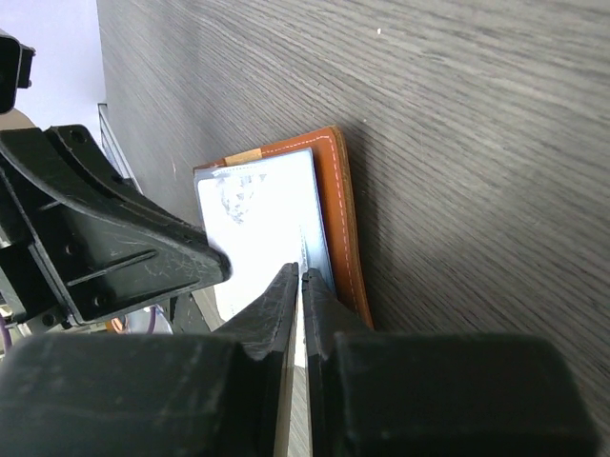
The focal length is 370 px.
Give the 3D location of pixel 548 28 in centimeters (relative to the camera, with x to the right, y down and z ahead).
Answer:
(4.8, -4.0, 7.3)

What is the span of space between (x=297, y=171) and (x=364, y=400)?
109mm

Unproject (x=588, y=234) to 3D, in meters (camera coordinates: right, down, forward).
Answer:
(0.056, 0.001, 0.074)

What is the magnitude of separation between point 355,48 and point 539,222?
75mm

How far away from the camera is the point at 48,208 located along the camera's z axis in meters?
0.18

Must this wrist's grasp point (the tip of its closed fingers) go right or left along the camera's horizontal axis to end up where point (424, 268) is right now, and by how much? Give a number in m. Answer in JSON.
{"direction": "right", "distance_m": 0.038}

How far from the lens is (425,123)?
101 millimetres

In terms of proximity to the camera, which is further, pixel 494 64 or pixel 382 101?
pixel 382 101

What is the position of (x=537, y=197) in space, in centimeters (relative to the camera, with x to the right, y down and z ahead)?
(5.0, -0.7, 8.1)

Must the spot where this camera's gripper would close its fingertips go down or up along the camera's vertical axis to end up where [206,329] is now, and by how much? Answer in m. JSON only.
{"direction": "down", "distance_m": 0.069}

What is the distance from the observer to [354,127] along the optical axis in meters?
0.12

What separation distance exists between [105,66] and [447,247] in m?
0.54

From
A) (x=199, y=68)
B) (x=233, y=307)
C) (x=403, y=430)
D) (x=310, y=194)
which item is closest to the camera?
(x=403, y=430)

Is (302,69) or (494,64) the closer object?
(494,64)

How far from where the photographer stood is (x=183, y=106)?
262 millimetres

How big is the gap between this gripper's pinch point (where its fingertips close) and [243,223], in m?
0.04

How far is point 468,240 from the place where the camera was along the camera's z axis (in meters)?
0.10

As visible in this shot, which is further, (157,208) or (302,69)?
(157,208)

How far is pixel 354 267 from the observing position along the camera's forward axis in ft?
0.43

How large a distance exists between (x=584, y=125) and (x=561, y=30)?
0.062 ft

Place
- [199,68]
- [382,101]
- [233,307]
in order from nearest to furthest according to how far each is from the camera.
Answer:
[382,101]
[233,307]
[199,68]

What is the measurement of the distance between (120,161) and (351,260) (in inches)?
19.81

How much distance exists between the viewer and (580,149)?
0.07 metres

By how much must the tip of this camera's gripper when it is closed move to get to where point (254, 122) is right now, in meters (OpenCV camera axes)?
(-0.022, -0.069, 0.031)

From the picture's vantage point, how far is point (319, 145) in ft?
0.42

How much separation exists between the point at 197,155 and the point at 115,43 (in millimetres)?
264

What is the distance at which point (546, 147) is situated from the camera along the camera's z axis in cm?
7.7
